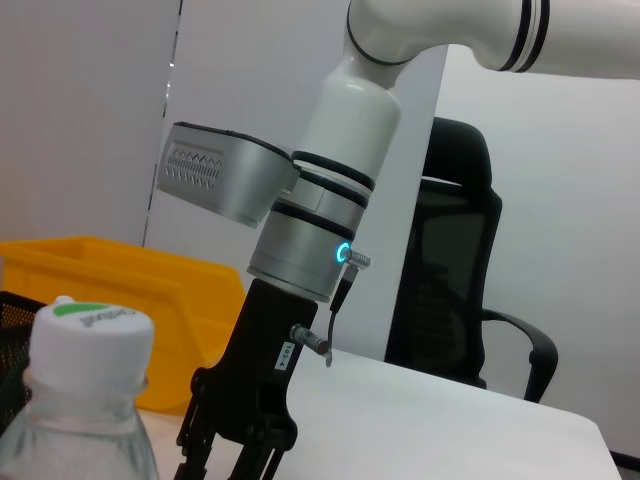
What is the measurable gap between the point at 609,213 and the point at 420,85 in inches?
71.92

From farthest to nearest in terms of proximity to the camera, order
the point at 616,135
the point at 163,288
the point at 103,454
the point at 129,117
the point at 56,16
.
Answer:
the point at 616,135 → the point at 129,117 → the point at 56,16 → the point at 163,288 → the point at 103,454

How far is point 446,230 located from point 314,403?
1344 millimetres

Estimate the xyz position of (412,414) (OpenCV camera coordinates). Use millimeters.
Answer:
(107, 185, 657)

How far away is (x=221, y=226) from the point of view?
912 mm

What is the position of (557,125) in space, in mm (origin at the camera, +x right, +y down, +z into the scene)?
(950, -457, 2388)

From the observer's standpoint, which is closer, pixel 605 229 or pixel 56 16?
pixel 56 16

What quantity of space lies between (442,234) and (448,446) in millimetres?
1353

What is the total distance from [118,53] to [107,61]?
2.5cm

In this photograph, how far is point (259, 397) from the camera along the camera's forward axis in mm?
370

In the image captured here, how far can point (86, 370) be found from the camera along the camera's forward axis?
0.525 feet

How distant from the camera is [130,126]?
0.823m

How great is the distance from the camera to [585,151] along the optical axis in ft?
7.795

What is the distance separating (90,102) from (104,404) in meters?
0.631

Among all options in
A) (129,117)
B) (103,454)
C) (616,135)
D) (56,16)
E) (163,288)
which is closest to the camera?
(103,454)

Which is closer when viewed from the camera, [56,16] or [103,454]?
[103,454]

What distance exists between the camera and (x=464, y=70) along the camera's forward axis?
243.8 centimetres

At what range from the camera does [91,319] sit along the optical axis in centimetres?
16.7

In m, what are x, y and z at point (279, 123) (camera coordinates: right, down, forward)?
(-0.048, -0.173, 0.883)

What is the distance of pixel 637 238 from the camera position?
2.372 m

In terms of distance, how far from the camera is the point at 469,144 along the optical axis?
6.135ft

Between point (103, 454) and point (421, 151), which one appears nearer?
point (103, 454)

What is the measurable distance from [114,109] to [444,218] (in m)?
1.308
